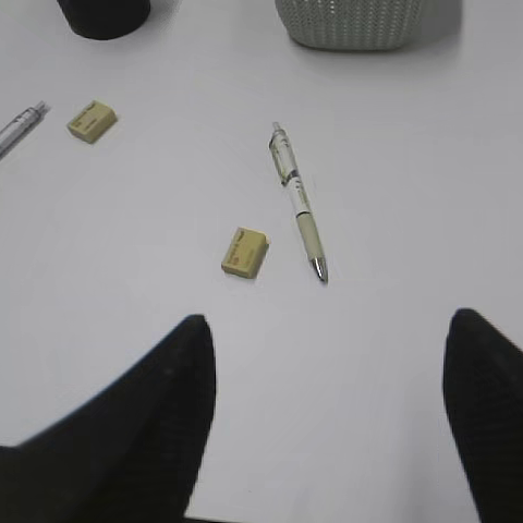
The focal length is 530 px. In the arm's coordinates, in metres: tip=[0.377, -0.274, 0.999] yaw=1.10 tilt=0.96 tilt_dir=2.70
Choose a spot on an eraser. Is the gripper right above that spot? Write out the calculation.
Eraser: pixel (245, 251)
Going straight down, the gripper lands at: (340, 478)
Gap right in the image ~ -0.062 m
Gap up in the image ~ 0.144 m
Image right, in the arm's axes = (cos(yaw), sin(yaw)) = (cos(1.10), sin(1.10)) = (0.454, 0.891)
Image up, in the arm's axes = (-sin(yaw), cos(yaw)) = (-0.891, 0.454)
Move = gap right * image right + gap up * image up = -0.062 * (0.454, 0.891) + 0.144 * (-0.891, 0.454) = (-0.156, 0.010) m
Target = tip + move = (0.377, -0.274) + (-0.156, 0.010) = (0.221, -0.264) m
Distance to move = sqrt((-0.156)**2 + 0.010**2) = 0.156 m
Lined up (within 0.02 m)? 0.156 >= 0.02, so no
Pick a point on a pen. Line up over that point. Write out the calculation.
Pen: pixel (299, 203)
Going straight down, the gripper lands at: (340, 478)
Gap right in the image ~ -0.026 m
Gap up in the image ~ 0.185 m
Image right, in the arm's axes = (cos(yaw), sin(yaw)) = (cos(1.10), sin(1.10)) = (0.454, 0.891)
Image up, in the arm's axes = (-sin(yaw), cos(yaw)) = (-0.891, 0.454)
Move = gap right * image right + gap up * image up = -0.026 * (0.454, 0.891) + 0.185 * (-0.891, 0.454) = (-0.177, 0.061) m
Target = tip + move = (0.377, -0.274) + (-0.177, 0.061) = (0.200, -0.213) m
Distance to move = sqrt((-0.177)**2 + 0.061**2) = 0.187 m
Already lined up (within 0.02 m)? 0.187 >= 0.02, so no
